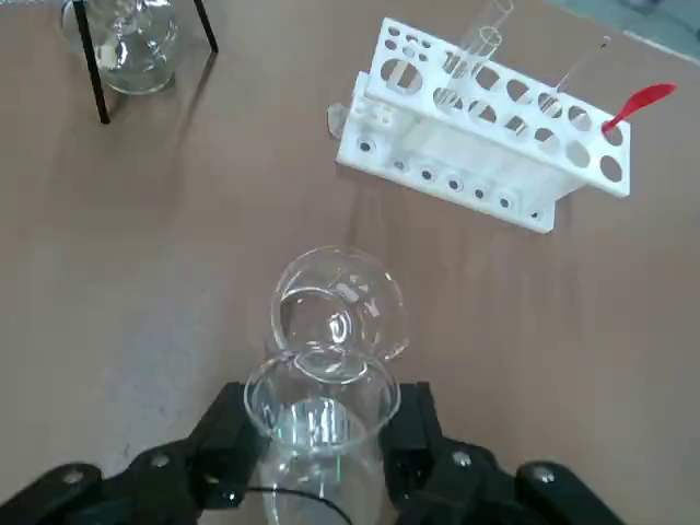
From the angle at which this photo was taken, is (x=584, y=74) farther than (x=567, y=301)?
Yes

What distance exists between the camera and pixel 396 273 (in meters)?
0.362

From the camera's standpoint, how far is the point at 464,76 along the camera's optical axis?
1.007ft

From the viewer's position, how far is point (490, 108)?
311mm

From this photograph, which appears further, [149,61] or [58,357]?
[149,61]

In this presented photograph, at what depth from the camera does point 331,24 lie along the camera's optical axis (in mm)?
414

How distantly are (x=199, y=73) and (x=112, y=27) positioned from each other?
0.082 meters

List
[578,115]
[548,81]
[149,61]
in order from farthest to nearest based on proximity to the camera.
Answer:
[548,81]
[578,115]
[149,61]

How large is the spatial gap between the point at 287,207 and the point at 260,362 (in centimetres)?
12.7

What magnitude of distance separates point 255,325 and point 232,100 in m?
0.196

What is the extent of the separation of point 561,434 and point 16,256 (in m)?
0.447

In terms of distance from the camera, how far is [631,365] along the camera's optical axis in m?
0.404

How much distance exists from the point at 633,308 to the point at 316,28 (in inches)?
16.52

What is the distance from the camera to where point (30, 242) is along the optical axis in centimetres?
29.4

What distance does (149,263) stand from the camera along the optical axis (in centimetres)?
31.1

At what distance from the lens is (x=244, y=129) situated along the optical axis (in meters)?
0.360

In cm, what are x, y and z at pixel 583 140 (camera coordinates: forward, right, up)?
(32.8, 18.0, 9.9)

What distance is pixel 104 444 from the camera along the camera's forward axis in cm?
27.4

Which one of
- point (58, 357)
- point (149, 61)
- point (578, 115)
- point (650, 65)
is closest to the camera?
point (58, 357)

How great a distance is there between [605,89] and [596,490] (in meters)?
0.436

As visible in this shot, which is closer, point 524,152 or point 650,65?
point 524,152

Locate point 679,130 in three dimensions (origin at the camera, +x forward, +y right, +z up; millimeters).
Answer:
(515, 401, 168)

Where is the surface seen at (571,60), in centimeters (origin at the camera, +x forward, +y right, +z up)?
(49.6, 25.8, 24.4)
